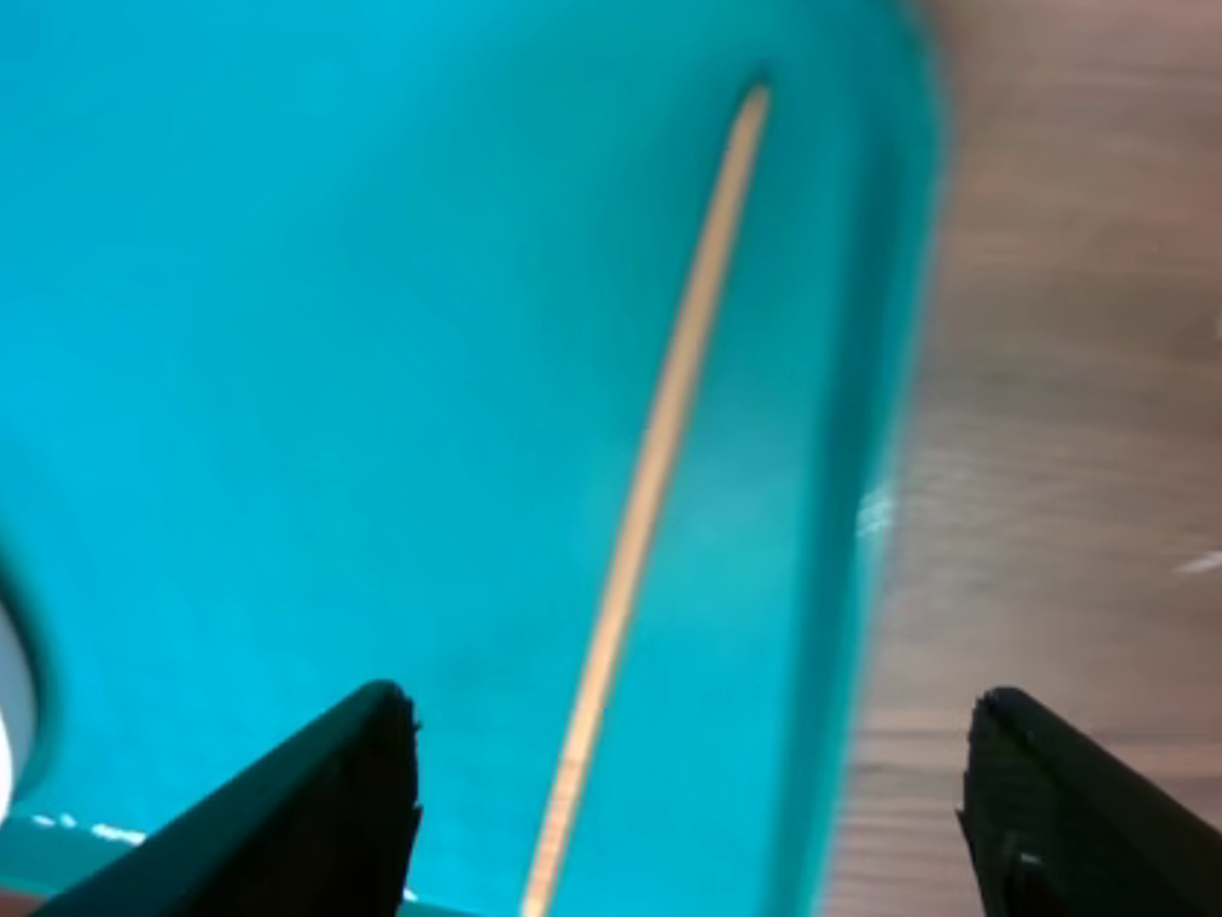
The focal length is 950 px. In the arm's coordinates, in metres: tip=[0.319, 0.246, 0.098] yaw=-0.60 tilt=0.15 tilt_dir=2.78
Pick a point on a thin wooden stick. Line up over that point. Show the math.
Thin wooden stick: pixel (692, 323)
Going straight down, the gripper lands at: (766, 343)
Offset right in the picture ≈ -0.014 m
Offset up in the picture ≈ 0.003 m
Picture right, in the arm's axes = (cos(yaw), sin(yaw)) = (cos(-0.60), sin(-0.60)) = (0.825, -0.565)
Picture up, in the arm's axes = (-sin(yaw), cos(yaw)) = (0.565, 0.825)
Move = offset right × picture right + offset up × picture up = -0.014 × (0.825, -0.565) + 0.003 × (0.565, 0.825) = (-0.010, 0.010) m
Goal = tip + move = (0.319, 0.246) + (-0.010, 0.010) = (0.309, 0.256) m
Distance to move = √((-0.010)² + 0.010²) = 0.014 m
Lined up before moving (within 0.02 m)? 0.014 < 0.02, so yes
